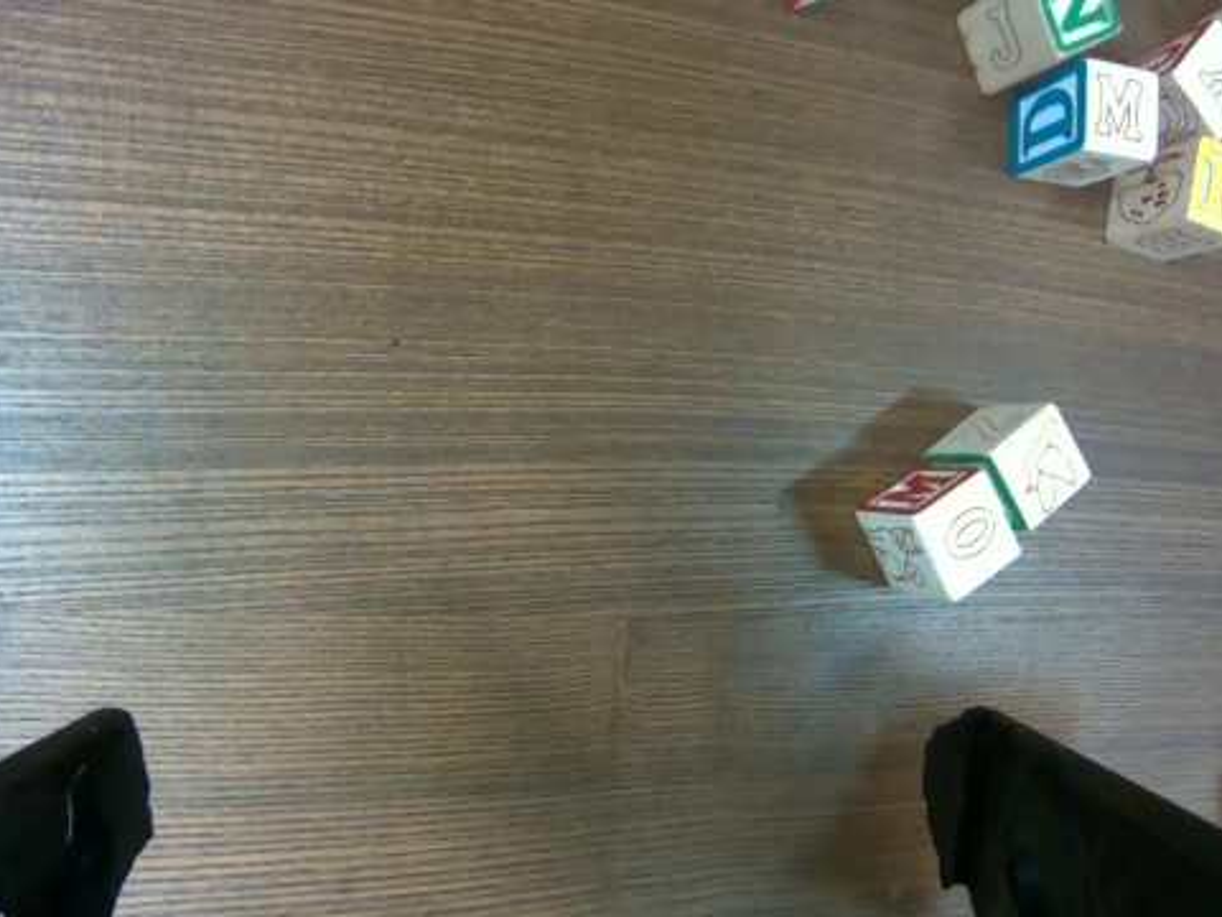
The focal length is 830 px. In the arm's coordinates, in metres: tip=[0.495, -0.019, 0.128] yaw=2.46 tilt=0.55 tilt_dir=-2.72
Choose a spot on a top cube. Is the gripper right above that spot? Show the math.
Top cube: pixel (1017, 47)
Where the gripper would land: (414, 596)
Gap right in the image ≈ 0.189 m
Gap up in the image ≈ 0.175 m
Image right, in the arm's axes = (cos(yaw), sin(yaw)) = (cos(2.46), sin(2.46)) = (-0.777, 0.630)
Image up, in the arm's axes = (-sin(yaw), cos(yaw)) = (-0.630, -0.777)
Move = gap right · image right + gap up · image up = 0.189 · (-0.777, 0.630) + 0.175 · (-0.630, -0.777) = (-0.257, -0.017) m
Goal = tip + move = (0.495, -0.019) + (-0.257, -0.017) = (0.238, -0.036) m
Distance to move = √((-0.257)² + (-0.017)²) = 0.258 m
Lined up (within 0.02 m)? 0.258 ≥ 0.02, so no
